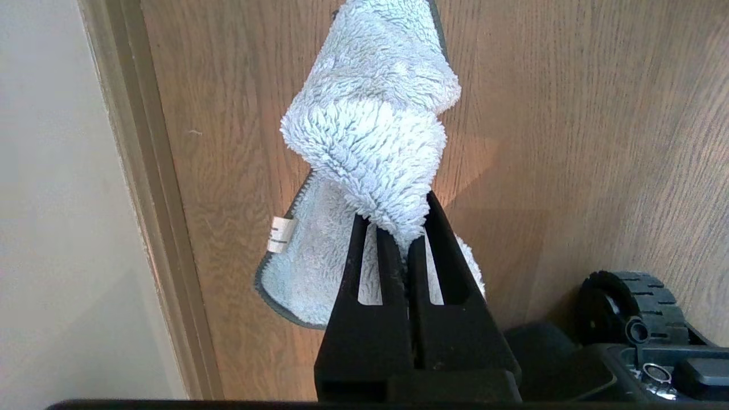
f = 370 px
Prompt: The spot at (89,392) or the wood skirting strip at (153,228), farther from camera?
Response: I'd go with the wood skirting strip at (153,228).

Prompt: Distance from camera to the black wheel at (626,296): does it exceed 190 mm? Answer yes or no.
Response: Yes.

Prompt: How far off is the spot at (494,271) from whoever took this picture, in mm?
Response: 529 mm.

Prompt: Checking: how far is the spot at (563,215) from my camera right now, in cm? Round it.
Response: 49 cm.

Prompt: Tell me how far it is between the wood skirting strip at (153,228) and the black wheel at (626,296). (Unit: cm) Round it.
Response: About 59 cm, straight-line.

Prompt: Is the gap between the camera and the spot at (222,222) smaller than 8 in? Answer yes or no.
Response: No.

